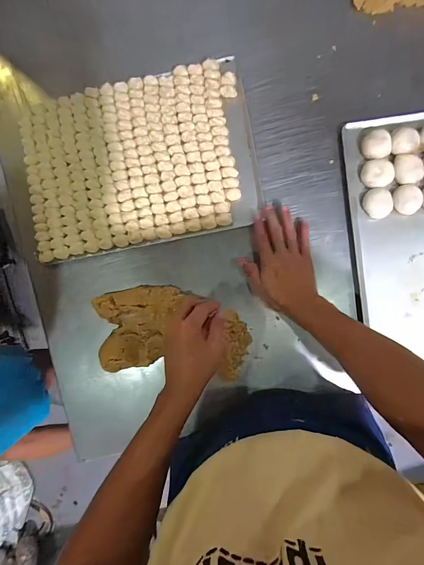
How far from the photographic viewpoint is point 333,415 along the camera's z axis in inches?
21.65

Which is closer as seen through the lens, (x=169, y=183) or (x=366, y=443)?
(x=366, y=443)

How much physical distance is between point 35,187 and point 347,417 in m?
0.741

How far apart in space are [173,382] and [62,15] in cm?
97.8

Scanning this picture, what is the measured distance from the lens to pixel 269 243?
1.786 feet

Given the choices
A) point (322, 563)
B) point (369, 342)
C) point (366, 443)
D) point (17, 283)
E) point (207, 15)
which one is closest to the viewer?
point (322, 563)

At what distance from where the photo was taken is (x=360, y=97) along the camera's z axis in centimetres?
63.7

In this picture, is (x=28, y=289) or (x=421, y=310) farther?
(x=28, y=289)

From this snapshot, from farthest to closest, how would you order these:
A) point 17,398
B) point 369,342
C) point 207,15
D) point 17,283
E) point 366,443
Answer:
point 17,283
point 17,398
point 207,15
point 366,443
point 369,342

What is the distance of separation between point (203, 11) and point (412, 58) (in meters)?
0.417

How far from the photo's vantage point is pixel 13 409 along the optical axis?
70.5 centimetres

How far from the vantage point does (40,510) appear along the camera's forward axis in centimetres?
160.8

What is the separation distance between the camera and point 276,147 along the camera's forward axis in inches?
23.82

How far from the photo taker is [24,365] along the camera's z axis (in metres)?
0.751

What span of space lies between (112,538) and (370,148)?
2.254 ft

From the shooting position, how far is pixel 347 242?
585 mm

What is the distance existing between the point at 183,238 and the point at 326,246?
282 millimetres

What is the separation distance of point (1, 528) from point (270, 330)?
1.818 meters

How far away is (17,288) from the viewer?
5.484 feet

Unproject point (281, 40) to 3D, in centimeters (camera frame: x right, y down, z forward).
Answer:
(13.5, -47.2, 60.0)

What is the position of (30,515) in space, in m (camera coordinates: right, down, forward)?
(-0.926, 1.195, 1.576)

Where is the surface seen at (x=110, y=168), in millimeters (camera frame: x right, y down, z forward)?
(-206, -231, 623)

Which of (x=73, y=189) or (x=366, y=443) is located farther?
(x=73, y=189)
